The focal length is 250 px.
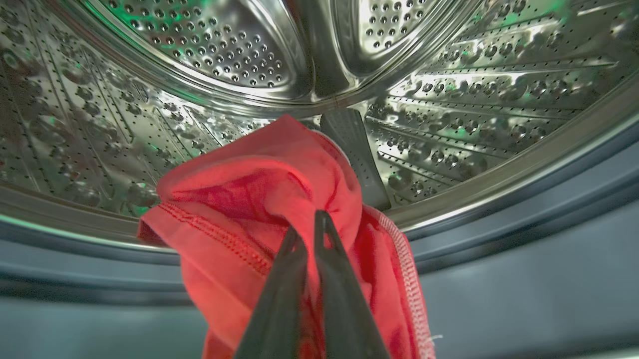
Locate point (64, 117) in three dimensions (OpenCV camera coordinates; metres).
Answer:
(-0.219, -0.048, 0.198)

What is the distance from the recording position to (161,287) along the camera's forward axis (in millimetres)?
133

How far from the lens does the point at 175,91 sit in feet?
1.044

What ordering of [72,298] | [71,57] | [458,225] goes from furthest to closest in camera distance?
1. [71,57]
2. [458,225]
3. [72,298]

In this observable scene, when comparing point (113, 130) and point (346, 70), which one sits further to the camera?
point (346, 70)

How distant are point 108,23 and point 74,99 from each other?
11.2 centimetres

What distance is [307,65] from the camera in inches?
13.14

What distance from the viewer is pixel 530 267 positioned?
125 mm

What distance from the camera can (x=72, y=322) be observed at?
97 millimetres

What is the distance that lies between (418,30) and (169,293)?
0.368 m

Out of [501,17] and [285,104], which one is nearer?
[501,17]

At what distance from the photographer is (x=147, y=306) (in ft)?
0.400

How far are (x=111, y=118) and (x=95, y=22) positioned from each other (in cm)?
11.7

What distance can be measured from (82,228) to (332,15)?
0.298m

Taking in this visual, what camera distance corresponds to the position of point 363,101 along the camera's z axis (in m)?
0.365

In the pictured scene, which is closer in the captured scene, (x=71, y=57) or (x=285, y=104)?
(x=71, y=57)

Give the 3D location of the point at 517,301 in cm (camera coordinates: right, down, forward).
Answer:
(10.6, 6.9, 12.5)

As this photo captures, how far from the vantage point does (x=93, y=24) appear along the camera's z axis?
0.249m

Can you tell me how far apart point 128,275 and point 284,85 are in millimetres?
302

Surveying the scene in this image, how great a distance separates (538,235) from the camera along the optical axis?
127mm

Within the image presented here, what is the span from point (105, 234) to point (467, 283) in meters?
0.212

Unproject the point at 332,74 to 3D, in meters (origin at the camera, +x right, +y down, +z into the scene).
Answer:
(0.020, -0.140, 0.342)

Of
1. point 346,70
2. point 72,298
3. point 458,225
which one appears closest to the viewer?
point 72,298
